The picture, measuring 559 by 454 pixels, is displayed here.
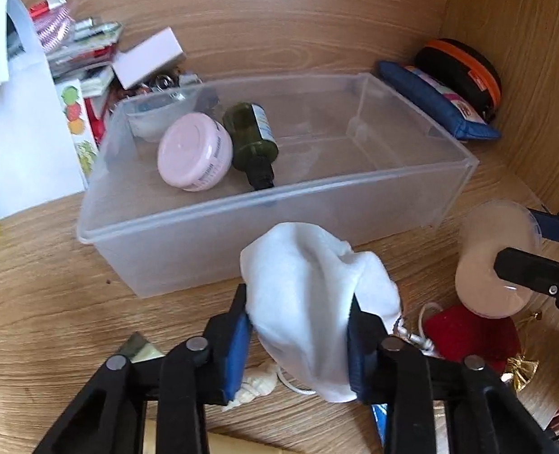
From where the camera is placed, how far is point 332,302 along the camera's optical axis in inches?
3.82

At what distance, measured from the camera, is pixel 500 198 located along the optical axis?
0.853 feet

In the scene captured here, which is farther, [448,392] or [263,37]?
[263,37]

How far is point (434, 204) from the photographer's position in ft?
0.630

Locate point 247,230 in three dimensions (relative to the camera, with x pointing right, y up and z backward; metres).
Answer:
(-0.017, -0.002, -0.144)

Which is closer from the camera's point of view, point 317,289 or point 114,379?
point 114,379

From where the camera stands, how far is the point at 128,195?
0.221m

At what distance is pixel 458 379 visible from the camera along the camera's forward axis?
0.199 ft

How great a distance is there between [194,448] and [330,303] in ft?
0.227

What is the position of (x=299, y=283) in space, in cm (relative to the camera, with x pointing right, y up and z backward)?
(0.8, -2.2, -10.6)

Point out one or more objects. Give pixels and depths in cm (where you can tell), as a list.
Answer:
- translucent plastic bin (277,200): 13.1 cm
- dark green bottle (250,141): 21.5 cm
- small clear tub (157,122)
- wood-grain bench (48,314)
- round pink jar (193,151): 19.2 cm

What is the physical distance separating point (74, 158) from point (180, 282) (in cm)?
17.3

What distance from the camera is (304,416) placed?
12.5 centimetres

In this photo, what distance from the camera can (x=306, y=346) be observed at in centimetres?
9.5

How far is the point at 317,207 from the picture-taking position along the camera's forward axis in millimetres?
147

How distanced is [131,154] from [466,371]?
0.881 ft

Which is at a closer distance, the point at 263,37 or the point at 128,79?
the point at 128,79

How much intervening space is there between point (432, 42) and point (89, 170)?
501 mm
